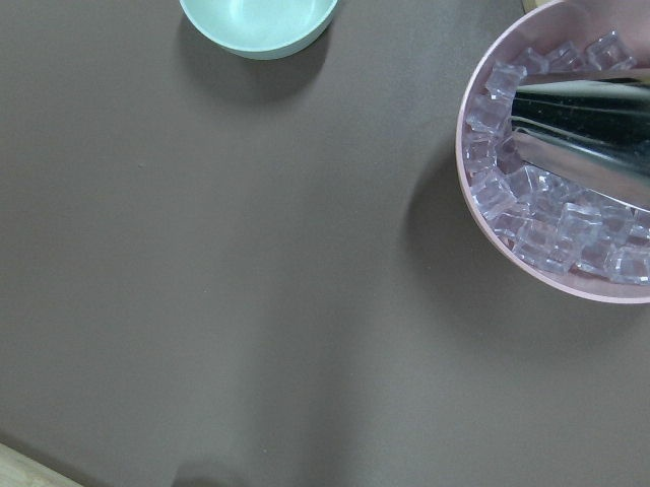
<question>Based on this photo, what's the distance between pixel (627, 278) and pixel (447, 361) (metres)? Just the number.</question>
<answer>0.144</answer>
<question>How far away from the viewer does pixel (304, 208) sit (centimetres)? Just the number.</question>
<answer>40.1</answer>
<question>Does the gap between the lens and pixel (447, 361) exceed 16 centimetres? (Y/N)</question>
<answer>Y.</answer>
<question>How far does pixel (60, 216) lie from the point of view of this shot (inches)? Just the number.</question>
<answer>16.5</answer>
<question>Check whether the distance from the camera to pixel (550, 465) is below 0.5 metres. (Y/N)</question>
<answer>Y.</answer>
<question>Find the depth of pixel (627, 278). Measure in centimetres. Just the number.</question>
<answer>32.0</answer>
